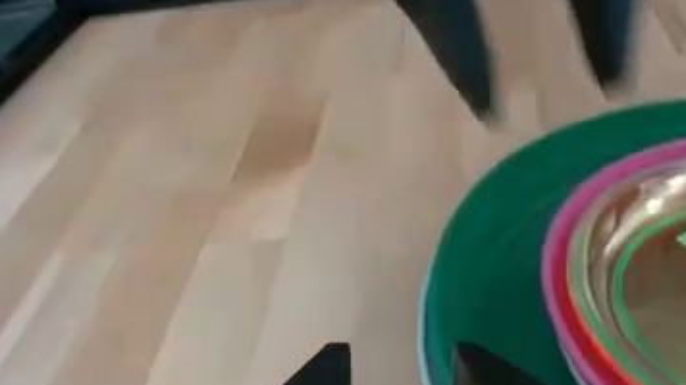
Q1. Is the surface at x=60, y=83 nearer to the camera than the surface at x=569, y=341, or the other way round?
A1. the surface at x=569, y=341

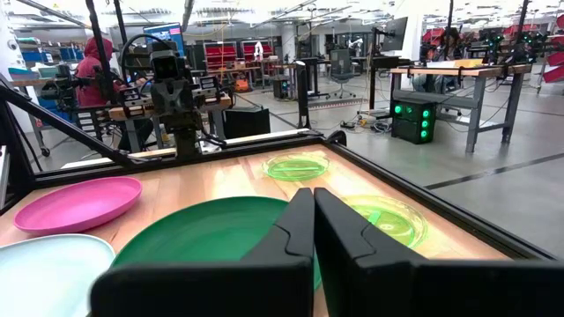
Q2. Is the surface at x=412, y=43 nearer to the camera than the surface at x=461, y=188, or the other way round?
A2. the surface at x=461, y=188

